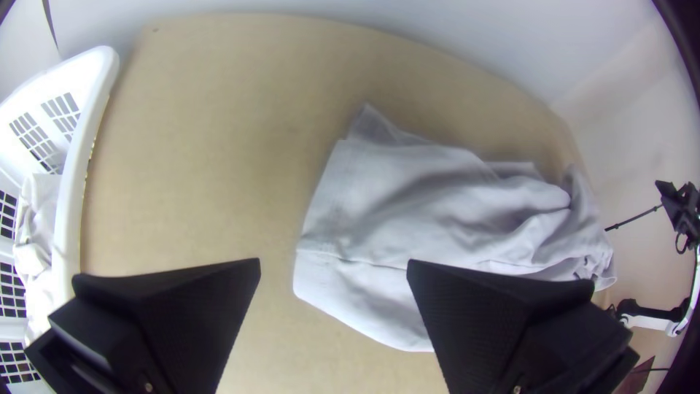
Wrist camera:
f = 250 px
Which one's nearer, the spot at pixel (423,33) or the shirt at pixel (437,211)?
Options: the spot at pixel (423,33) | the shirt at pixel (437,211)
the shirt at pixel (437,211)

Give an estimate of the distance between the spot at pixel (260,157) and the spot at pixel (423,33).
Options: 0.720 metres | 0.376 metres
0.376 metres

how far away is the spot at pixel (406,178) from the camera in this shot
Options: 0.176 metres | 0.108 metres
0.176 metres

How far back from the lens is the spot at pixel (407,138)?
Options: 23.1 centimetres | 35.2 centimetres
23.1 centimetres

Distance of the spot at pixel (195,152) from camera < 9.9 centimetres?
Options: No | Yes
No

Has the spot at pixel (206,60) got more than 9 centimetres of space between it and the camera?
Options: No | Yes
Yes

